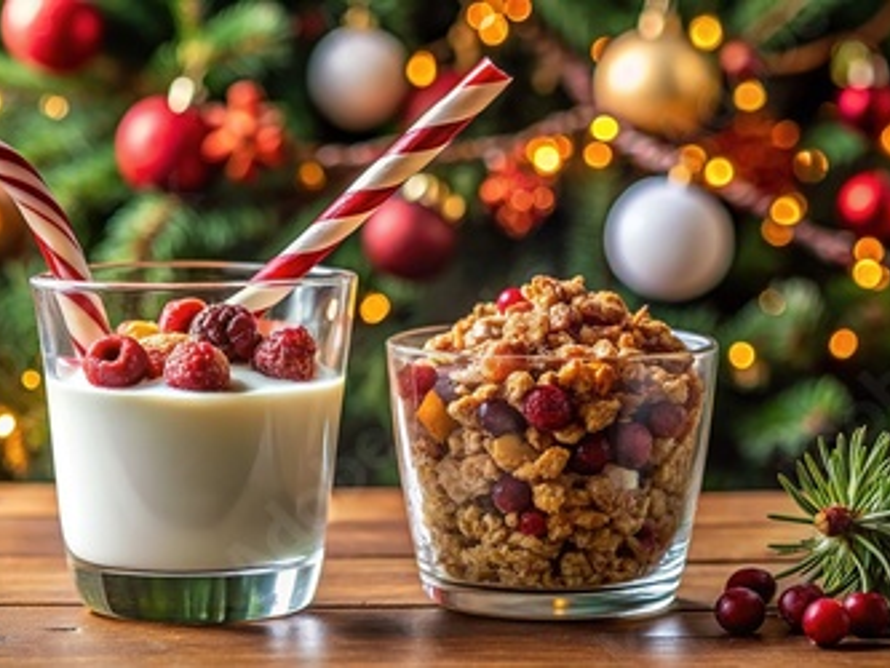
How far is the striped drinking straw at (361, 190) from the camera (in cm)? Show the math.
Opposite edges: (249, 308), (499, 69)
Actual size ≈ 9.5 cm
Size in pixels = √((499 - 249)² + (308 - 69)²) = 346 px
Focal length ≈ 2570 px
Depth = focal length · actual size / size in pixels = 2570 · 9.5 / 346 = 70.6 cm
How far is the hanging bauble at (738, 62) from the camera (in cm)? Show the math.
Opposite edges: (718, 64), (765, 64)
Actual size ≈ 2.0 cm
Size in pixels = 765 - 718 = 47 px
Depth = focal length · actual size / size in pixels = 2570 · 2.0 / 47 = 109.4 cm
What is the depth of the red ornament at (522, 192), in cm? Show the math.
Opposite edges: (485, 176), (548, 216)
Actual size ≈ 3.2 cm
Size in pixels = √((548 - 485)² + (216 - 176)²) = 75 px
Depth = focal length · actual size / size in pixels = 2570 · 3.2 / 75 = 109.7 cm
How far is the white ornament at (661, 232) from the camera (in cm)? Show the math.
Opposite edges: (602, 239), (735, 239)
Actual size ≈ 5.4 cm
Size in pixels = 735 - 602 = 133 px
Depth = focal length · actual size / size in pixels = 2570 · 5.4 / 133 = 104.3 cm
